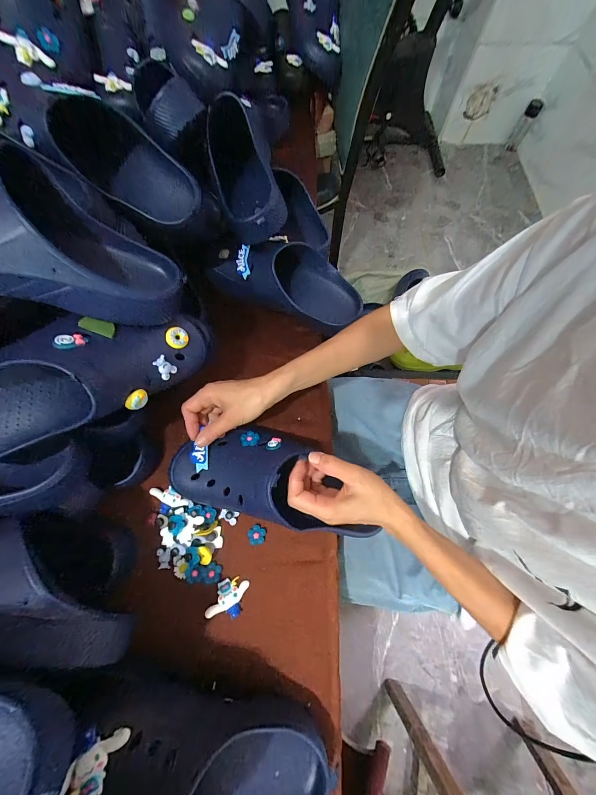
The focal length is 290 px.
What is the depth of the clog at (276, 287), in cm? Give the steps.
Edges: (218, 252), (363, 310)
Actual span ≈ 25.7 cm
Apparent span = √((363 - 218)² + (310 - 252)²) = 156 px
Distance = focal length × actual span / apparent span = 290 × 25.7 / 156 = 47.8 cm
